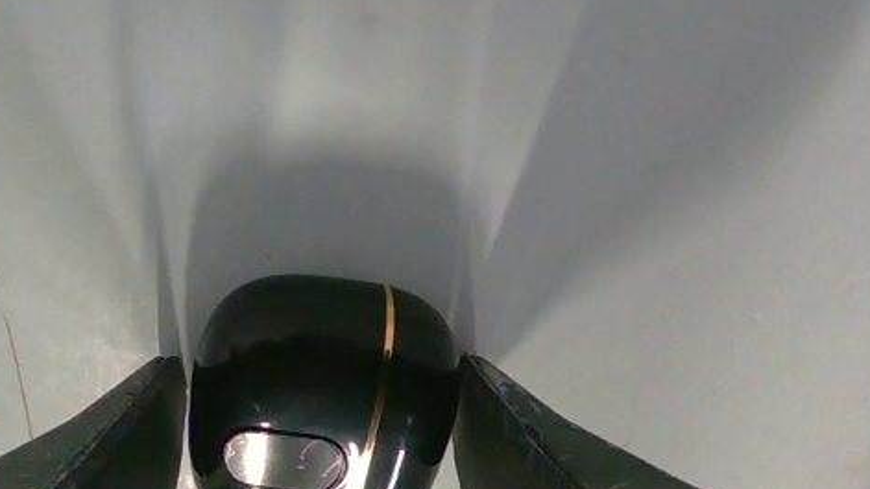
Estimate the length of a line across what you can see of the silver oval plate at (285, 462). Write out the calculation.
True size ≈ 2.0 cm
Opposite edges: (223, 455), (346, 467)
Size in the image = √((346 − 223)² + (467 − 455)²) = 124 px
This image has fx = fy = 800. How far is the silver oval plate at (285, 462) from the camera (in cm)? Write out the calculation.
Depth = focal length × true size ÷ size in the image = 800 × 2.0 ÷ 124 = 12.9 cm
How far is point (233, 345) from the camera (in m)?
0.127
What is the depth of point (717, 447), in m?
0.161
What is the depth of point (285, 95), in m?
0.121
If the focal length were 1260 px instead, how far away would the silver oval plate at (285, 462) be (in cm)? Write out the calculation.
Depth = focal length × true size ÷ size in the image = 1260 × 2.0 ÷ 124 = 20.3 cm
